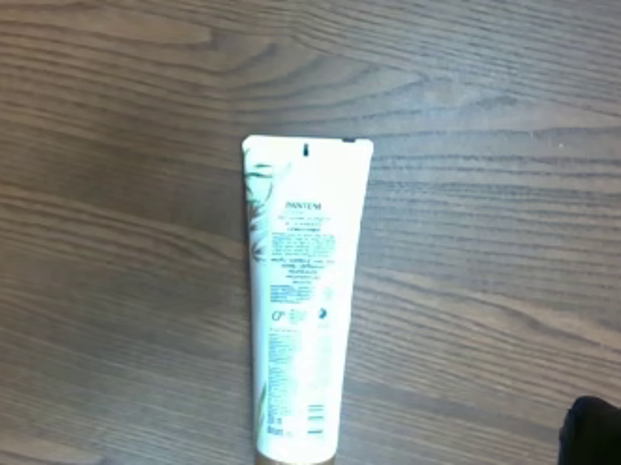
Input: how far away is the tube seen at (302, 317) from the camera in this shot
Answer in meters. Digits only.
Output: 0.355
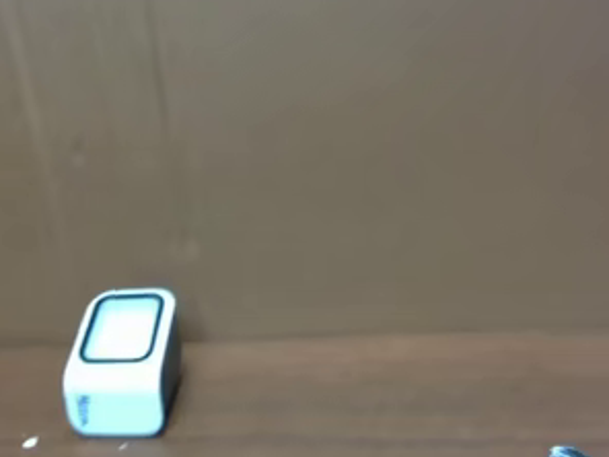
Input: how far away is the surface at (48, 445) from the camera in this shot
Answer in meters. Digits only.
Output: 0.570
